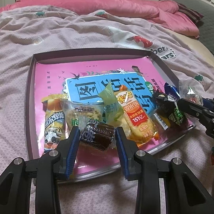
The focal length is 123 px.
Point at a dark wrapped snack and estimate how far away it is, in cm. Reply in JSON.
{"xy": [97, 135], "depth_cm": 10.6}
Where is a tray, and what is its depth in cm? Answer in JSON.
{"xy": [30, 101], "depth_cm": 15.7}
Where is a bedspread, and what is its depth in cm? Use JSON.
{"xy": [2, 46], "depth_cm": 23.4}
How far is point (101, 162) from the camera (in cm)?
13.9
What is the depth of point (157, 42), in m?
0.398
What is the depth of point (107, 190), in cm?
11.7
